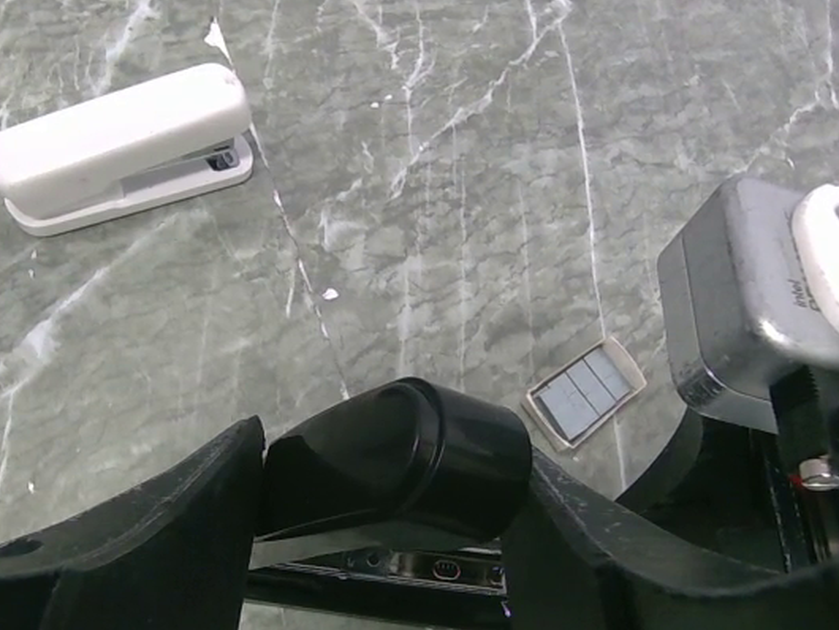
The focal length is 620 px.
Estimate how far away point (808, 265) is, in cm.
9.7
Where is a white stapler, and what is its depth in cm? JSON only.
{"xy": [154, 143], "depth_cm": 24.8}
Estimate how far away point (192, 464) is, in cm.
11.6
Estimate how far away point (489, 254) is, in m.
0.318
